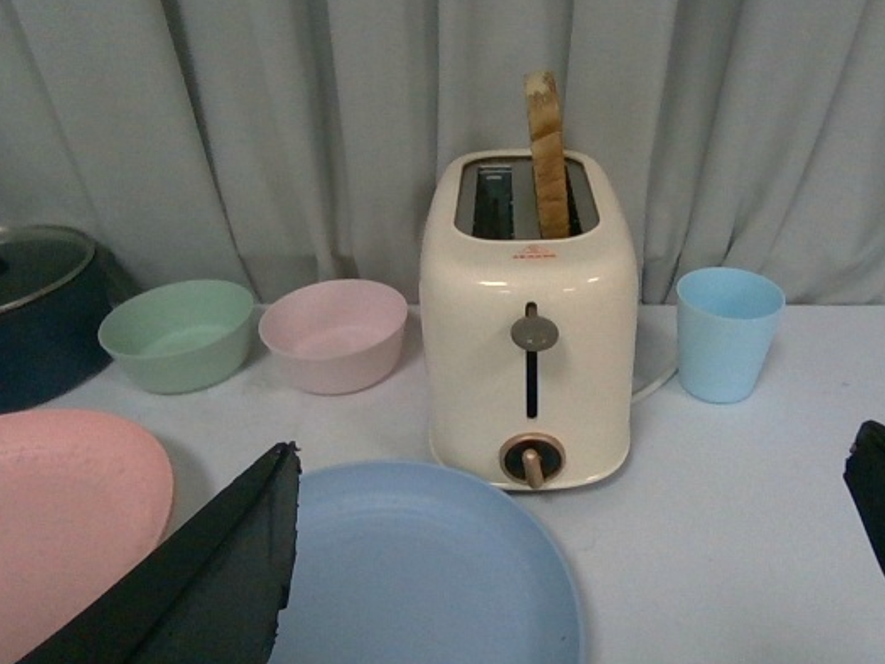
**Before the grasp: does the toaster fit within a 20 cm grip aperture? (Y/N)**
Y

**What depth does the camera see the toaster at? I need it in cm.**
37.6 cm

